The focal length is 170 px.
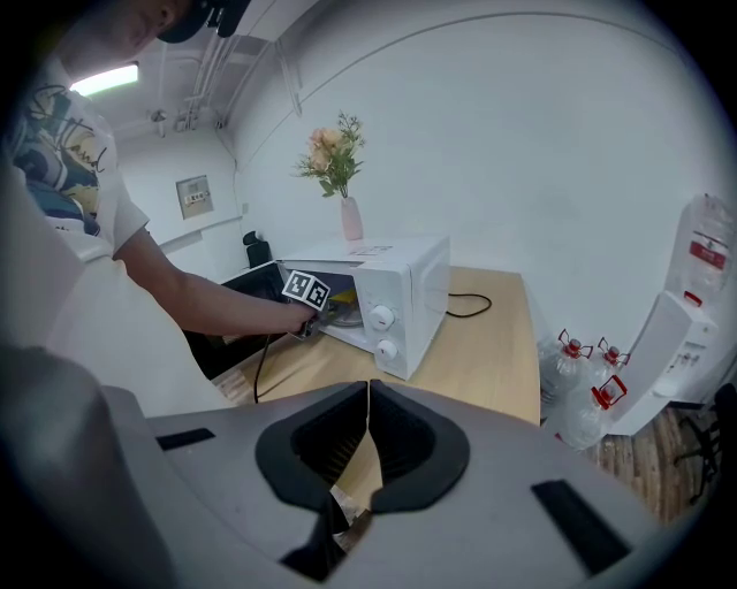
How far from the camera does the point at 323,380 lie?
0.380 m

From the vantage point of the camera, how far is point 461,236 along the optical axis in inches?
30.88

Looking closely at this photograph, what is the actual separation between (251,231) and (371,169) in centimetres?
232.6

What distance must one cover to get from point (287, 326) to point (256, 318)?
0.078m

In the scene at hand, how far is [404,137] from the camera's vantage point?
28.14 inches

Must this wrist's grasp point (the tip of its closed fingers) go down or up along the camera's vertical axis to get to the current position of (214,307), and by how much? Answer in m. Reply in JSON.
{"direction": "up", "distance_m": 0.026}

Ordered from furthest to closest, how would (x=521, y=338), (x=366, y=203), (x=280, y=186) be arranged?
1. (x=280, y=186)
2. (x=366, y=203)
3. (x=521, y=338)

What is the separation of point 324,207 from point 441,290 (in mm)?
1358

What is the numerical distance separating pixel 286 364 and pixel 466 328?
1.710 feet

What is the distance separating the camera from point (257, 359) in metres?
0.465

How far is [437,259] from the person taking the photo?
338 millimetres

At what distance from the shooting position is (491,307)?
511 millimetres

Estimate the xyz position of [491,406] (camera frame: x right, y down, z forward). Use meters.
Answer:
(0.229, 0.213, 0.252)

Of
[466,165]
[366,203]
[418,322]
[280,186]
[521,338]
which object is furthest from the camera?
[280,186]

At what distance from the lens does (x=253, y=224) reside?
7.573 feet

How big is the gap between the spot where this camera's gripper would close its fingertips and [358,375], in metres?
0.306

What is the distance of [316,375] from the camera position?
1.297 feet

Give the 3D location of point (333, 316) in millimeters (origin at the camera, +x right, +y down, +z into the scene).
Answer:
(-113, 74, 533)

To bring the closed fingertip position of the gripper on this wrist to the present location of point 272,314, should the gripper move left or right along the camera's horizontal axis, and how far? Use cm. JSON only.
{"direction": "left", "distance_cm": 20.7}

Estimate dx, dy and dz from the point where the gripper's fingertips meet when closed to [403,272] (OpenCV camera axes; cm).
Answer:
(5.5, -8.3, 13.2)

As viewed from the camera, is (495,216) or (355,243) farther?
(495,216)

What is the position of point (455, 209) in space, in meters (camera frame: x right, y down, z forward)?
(0.418, -0.407, 0.747)

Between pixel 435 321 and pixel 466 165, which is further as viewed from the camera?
pixel 466 165

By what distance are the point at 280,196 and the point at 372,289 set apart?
6.673 feet

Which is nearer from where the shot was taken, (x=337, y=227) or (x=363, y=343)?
(x=363, y=343)

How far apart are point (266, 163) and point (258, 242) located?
45.00 inches

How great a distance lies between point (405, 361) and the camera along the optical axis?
12.16 inches
